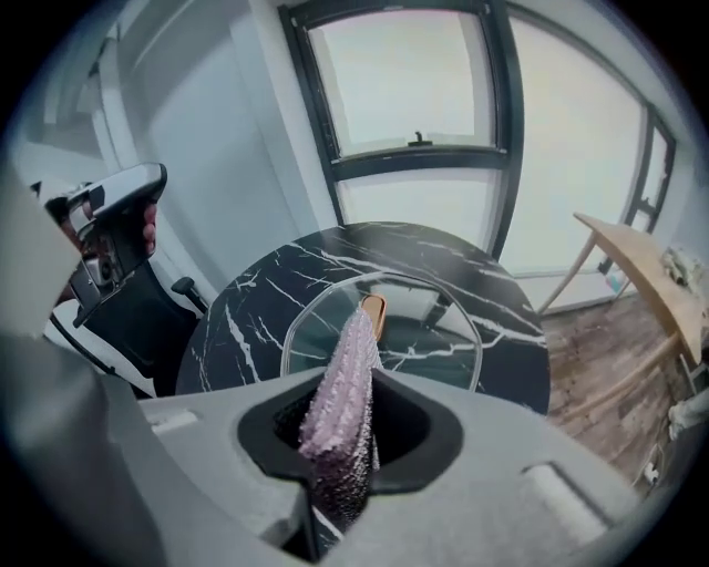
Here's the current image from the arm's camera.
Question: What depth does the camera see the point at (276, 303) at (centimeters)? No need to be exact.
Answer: 36

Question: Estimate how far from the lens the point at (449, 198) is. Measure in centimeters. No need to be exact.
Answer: 78

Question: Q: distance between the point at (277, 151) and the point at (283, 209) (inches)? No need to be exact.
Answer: 8

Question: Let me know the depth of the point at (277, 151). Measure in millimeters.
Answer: 430

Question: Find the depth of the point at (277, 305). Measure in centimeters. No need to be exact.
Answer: 36

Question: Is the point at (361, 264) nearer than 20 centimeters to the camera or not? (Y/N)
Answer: N

